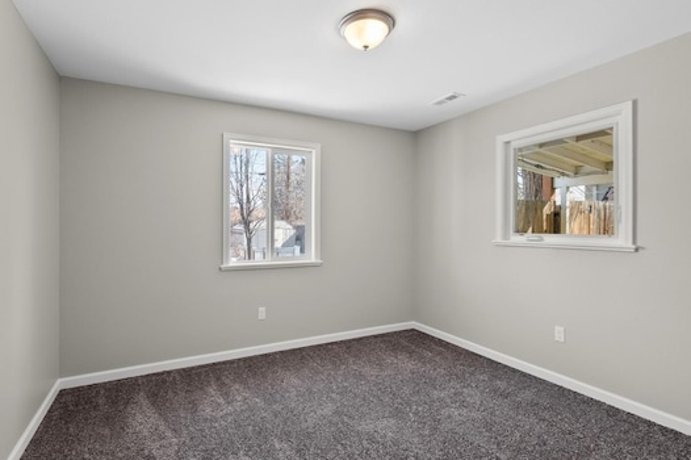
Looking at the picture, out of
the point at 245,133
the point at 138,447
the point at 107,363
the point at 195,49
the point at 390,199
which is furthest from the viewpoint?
the point at 390,199

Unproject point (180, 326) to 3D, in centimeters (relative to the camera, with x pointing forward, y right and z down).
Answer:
(324, -147, 86)

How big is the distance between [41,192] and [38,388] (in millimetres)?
1261

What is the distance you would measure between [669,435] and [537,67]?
2.55 metres

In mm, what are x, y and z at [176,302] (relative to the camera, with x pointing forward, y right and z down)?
(3224, -1496, 644)

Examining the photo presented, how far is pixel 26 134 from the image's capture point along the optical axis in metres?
2.06

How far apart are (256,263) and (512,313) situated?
95.1 inches

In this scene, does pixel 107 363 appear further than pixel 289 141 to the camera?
No

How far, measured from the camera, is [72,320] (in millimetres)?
2811

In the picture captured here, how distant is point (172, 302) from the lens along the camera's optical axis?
10.5ft

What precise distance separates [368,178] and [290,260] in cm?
132

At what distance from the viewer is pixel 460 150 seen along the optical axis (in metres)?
4.07

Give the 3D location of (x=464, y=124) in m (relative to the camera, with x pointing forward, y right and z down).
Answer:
(4.02, 1.22, -1.10)

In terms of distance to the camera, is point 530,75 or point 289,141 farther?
point 289,141

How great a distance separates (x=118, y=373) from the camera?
2960mm

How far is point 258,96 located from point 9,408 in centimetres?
278

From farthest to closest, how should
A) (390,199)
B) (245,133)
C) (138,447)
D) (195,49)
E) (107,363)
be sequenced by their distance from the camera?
1. (390,199)
2. (245,133)
3. (107,363)
4. (195,49)
5. (138,447)

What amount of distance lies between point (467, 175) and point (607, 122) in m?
1.29

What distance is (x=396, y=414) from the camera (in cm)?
256

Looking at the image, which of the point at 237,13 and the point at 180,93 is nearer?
the point at 237,13

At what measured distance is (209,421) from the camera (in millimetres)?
2376

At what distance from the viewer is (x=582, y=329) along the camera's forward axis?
9.83 feet

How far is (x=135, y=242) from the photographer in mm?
3055
